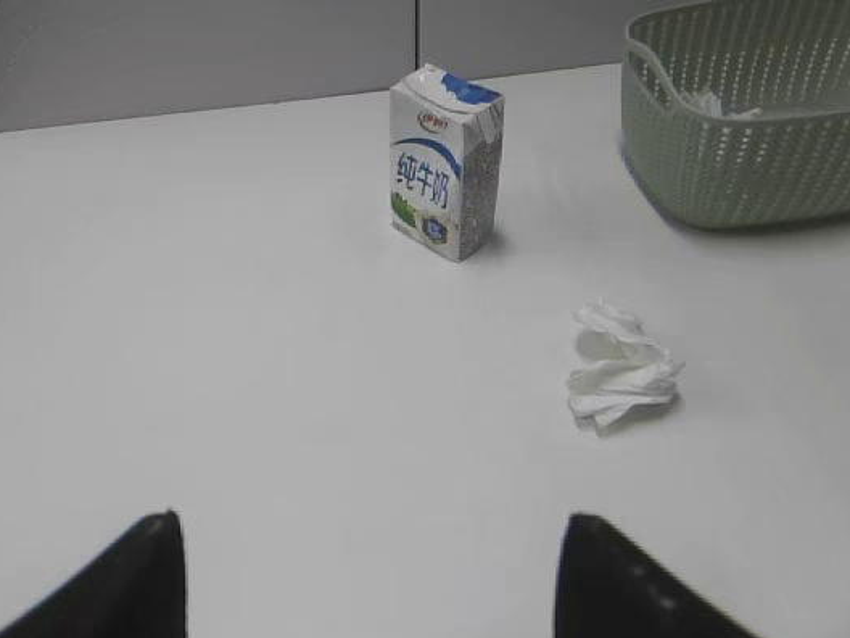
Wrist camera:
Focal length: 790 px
### Suppose the pale green perforated basket near (754, 145) and a cup placed at the exact middle of the image trade positions. Which way does the cup travel, right or left?
1. left 2. right
2. right

### Pulling the pale green perforated basket near (754, 145) to centre it in the picture: is the leading edge its right or left side?
1. left 2. right
1. left

